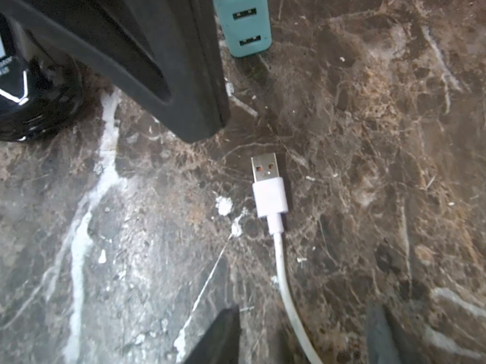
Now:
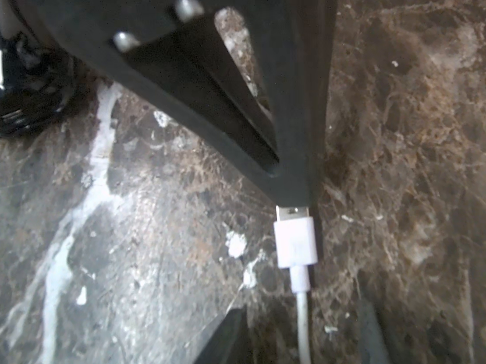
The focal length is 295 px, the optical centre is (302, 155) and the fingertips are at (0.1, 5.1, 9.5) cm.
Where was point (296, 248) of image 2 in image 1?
[270, 199]
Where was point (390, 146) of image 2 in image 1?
[341, 122]
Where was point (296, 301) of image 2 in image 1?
[273, 241]
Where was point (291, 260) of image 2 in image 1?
[267, 210]
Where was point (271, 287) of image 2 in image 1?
[254, 234]
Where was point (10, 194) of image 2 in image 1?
[34, 186]
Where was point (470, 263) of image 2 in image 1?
[405, 202]
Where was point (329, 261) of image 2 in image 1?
[298, 211]
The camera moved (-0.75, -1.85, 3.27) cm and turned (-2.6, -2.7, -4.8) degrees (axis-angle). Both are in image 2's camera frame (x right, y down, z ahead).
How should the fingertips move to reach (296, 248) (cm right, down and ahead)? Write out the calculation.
In image 1: (270, 199)
Lens distortion: small
Corrected for the turn = (270, 199) rotated by (2.6, 2.7, 4.8) degrees = (281, 183)
Disparity in y = 183 - 248 = -65 px
Pixels from centre = 183 - 155 = 28 px
Depth = (focal length × move down - pixels from centre × move ahead) / disparity = (295 × (-1.85) - 28 × 3.27) / (-65) = (-545.75 - 91.56) / (-65) = -637.31 / (-65) = 9.8 cm
Right of the camera ≈ -0.2 cm
Down from the camera ≈ 2.9 cm
Offset = (right, down, depth) - fingertips = (-0.2, 2.9, 9.8) - (0.1, 5.1, 9.5) = (-0.3, -2.2, 0.3) cm
Between the fingers? maybe
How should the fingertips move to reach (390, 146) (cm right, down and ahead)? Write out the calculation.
In image 1: (341, 122)
Lens distortion: small
Corrected for the turn = (341, 122) rotated by (2.6, 2.7, 4.8) degrees = (359, 112)
Disparity in y = 112 - 146 = -34 px
Pixels from centre = 112 - 155 = -43 px
Depth = (focal length × move down - pixels from centre × move ahead) / disparity = (295 × (-1.85) - (-43) × 3.27) / (-34) = (-545.75 - (-140.61)) / (-34) = -405.14 / (-34) = 11.9 cm
Right of the camera = (x - centre x) × depth / focal length = (390 - 302) × 11.9 / 295 = 3.5 cm
Down from the camera = (y - centre y) × depth / focal length = (146 - 155) × 11.9 / 295 = -0.4 cm
Offset = (right, down, depth) - fingertips = (3.5, -0.4, 11.9) - (0.1, 5.1, 9.5) = (3.4, -5.5, 2.4) cm
Between the fingers? no
